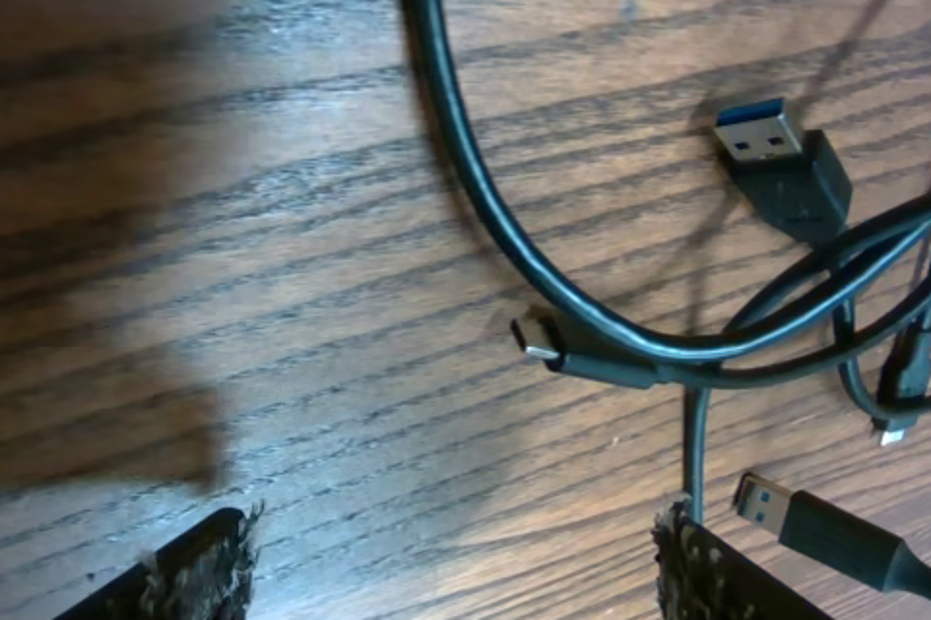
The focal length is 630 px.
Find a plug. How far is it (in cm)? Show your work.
Location: (780, 159)
Edge pixels: (748, 196), (825, 138)
Size in the image = sqrt((825 - 748)^2 + (196 - 138)^2) = 96 px
Actual size: about 1.8 cm
Depth = focal length * actual size / size in the image = 630 * 1.8 / 96 = 11.8 cm
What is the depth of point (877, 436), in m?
0.20
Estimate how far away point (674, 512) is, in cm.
16.3
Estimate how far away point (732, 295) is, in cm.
14.1
